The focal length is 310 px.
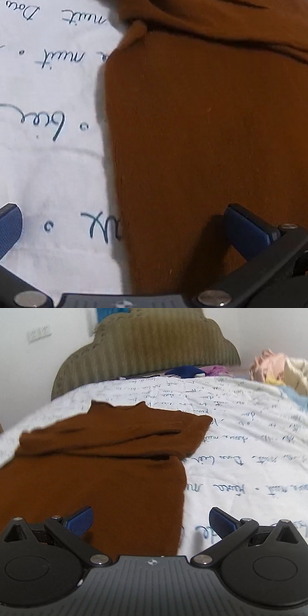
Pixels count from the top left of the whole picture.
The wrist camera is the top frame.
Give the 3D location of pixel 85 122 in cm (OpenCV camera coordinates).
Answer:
(-4.2, -1.9, 18.7)

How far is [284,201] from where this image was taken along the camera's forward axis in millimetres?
173

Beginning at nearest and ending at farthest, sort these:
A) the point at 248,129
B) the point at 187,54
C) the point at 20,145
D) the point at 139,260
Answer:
the point at 139,260 < the point at 20,145 < the point at 248,129 < the point at 187,54

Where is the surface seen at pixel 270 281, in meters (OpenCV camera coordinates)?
(0.029, 0.031, 0.069)

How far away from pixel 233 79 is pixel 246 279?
0.644 feet

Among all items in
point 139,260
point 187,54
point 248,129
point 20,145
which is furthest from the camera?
point 187,54

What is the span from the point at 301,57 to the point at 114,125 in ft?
0.737

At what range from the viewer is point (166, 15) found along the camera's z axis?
0.831 ft

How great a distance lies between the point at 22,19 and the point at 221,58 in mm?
180

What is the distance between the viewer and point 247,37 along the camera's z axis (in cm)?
27.2

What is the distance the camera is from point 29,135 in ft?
0.565

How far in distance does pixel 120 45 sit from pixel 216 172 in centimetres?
12.4

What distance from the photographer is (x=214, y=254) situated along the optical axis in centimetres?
14.6

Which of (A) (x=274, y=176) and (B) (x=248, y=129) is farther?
(B) (x=248, y=129)

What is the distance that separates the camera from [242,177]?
17.9cm

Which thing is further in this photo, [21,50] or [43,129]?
[21,50]

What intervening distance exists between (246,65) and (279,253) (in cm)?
21.0

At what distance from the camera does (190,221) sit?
6.07 inches

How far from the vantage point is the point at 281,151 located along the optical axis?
0.200 metres

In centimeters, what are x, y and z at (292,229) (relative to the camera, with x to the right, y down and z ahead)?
(4.8, 2.6, 9.8)

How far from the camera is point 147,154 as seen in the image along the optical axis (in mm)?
174

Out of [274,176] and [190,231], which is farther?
[274,176]

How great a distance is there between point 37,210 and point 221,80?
16.4cm
